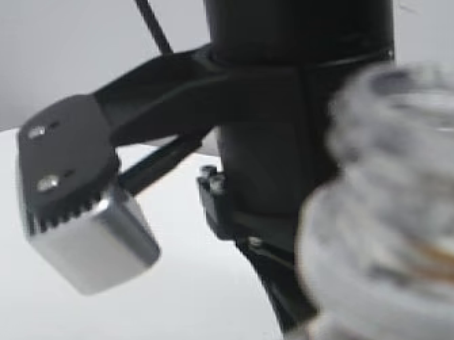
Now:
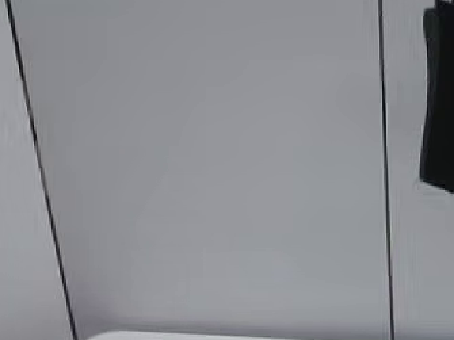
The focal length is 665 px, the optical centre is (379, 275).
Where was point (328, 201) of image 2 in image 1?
hidden
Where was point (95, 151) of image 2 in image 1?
out of view
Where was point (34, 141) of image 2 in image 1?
out of view
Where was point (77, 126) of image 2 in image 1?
out of view
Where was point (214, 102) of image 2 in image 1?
out of view
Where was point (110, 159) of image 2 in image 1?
out of view
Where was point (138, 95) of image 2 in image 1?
out of view
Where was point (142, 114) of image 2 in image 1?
out of view
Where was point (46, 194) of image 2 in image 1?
out of view
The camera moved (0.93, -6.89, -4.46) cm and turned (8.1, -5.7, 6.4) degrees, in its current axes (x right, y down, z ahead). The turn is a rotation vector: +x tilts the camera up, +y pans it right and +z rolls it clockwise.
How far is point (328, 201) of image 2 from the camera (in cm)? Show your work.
Match in image 1: hidden, so can't triangulate
Estimated depth ≈ 65.9 cm
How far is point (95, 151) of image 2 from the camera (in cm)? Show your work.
Match in image 1: out of view, so can't triangulate
Estimated depth ≈ 68.8 cm
